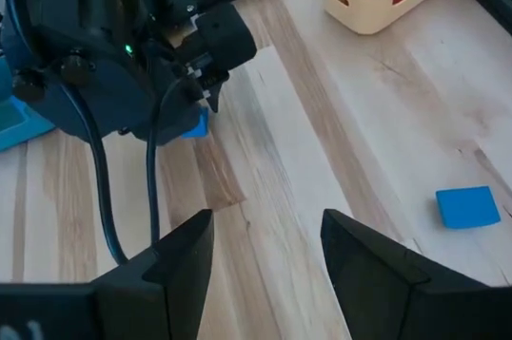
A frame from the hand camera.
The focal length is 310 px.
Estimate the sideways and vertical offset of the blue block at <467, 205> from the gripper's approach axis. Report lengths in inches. right: 6.9 inches / down: 2.3 inches
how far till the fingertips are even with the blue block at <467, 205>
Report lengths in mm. 128 millimeters
